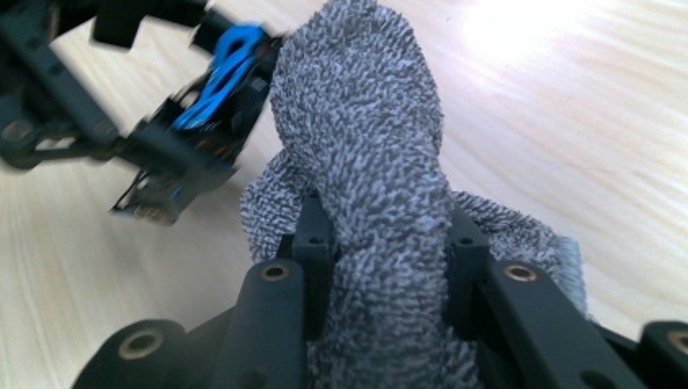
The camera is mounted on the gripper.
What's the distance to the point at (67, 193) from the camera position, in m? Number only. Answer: 0.284
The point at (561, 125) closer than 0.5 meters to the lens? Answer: Yes.
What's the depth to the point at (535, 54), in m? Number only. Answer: 0.273
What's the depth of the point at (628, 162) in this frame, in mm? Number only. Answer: 215
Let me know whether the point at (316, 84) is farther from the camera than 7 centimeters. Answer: Yes.
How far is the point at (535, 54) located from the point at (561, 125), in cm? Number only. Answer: 7.1
